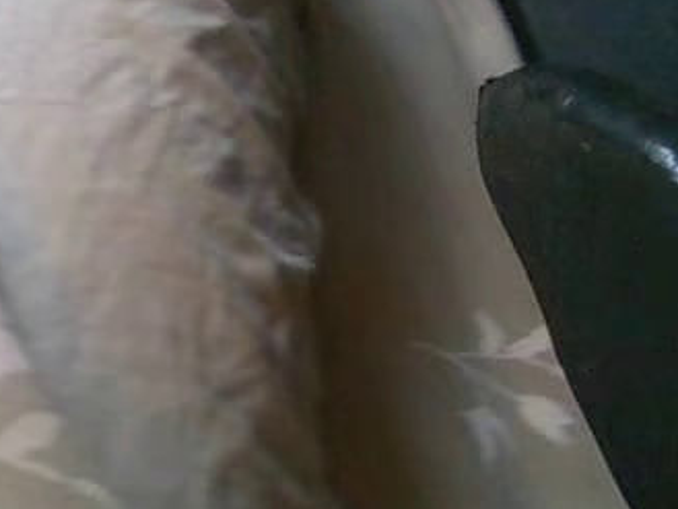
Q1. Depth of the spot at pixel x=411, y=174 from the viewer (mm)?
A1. 451 millimetres

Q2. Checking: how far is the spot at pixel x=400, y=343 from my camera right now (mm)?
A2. 381 millimetres

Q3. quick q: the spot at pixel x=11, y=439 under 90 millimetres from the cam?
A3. no

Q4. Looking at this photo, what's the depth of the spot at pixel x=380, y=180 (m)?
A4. 0.440 metres

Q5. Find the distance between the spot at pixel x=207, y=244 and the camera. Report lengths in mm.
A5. 242 millimetres

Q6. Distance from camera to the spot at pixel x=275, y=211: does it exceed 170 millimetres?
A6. yes

